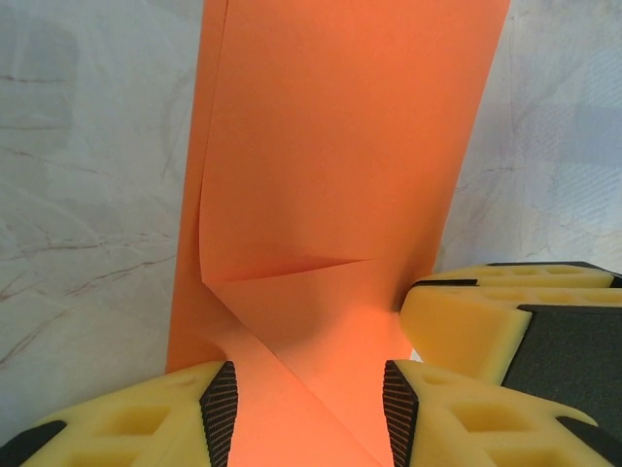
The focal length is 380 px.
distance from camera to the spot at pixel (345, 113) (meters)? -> 0.094 m.
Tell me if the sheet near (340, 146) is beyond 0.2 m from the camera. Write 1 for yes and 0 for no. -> 0
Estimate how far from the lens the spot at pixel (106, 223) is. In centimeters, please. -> 6.6 cm.
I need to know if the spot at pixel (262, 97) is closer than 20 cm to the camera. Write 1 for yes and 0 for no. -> 1
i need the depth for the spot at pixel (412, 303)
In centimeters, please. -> 12.3 cm.
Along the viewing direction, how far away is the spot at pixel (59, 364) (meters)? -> 0.068 m.
